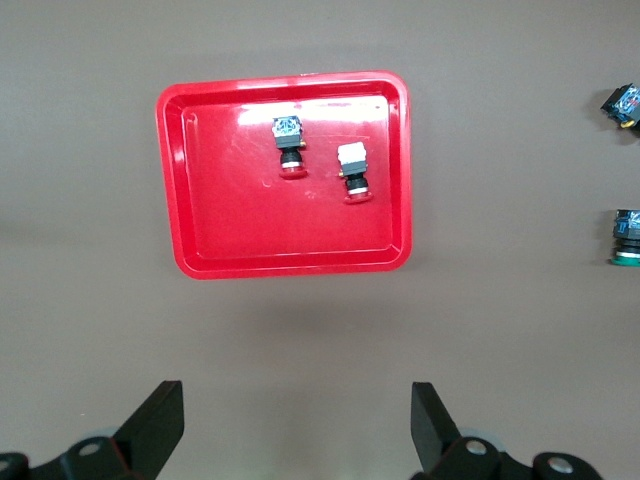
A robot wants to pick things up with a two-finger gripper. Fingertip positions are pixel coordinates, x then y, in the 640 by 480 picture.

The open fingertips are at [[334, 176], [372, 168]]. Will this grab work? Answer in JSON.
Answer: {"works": true}

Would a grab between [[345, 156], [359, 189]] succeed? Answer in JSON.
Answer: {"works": false, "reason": "too_narrow"}

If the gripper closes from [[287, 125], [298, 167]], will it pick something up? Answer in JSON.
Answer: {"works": false, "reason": "too_narrow"}

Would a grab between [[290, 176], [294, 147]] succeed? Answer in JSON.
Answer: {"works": false, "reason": "finger_hits_object"}

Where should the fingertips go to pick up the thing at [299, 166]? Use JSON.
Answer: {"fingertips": [[272, 150], [313, 142]]}

